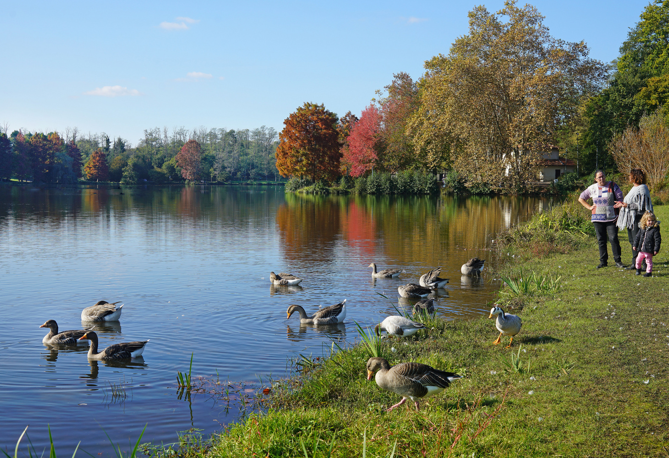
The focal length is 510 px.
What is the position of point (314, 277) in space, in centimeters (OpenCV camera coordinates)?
(-67, 166, 1742)

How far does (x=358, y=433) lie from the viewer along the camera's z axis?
545 centimetres

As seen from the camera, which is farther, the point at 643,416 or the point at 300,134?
the point at 300,134

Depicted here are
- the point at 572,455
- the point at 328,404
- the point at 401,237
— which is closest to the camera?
the point at 572,455

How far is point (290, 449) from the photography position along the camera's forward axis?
5.25 metres

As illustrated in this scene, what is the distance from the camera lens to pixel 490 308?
1246cm

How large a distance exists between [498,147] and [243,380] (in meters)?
39.0

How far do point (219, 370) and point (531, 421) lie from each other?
5.35 meters

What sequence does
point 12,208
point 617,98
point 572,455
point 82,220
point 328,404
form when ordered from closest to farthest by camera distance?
point 572,455
point 328,404
point 82,220
point 12,208
point 617,98

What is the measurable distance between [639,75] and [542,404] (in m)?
73.0

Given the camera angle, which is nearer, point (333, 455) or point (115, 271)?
point (333, 455)

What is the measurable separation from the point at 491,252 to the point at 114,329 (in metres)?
14.9

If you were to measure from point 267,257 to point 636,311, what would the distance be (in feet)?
47.9

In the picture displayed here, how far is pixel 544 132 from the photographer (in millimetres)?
41495

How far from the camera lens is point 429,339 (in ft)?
31.1

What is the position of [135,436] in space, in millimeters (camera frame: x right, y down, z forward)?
(-2546, 2648, 6540)

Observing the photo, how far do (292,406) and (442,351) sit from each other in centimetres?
288

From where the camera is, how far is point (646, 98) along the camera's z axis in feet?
205

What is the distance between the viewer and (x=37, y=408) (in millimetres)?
7459

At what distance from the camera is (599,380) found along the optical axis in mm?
6486

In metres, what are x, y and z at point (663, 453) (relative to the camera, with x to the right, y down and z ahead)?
(3.04, 2.07, 4.63)

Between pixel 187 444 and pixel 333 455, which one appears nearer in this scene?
pixel 333 455

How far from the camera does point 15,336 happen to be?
10.9 m
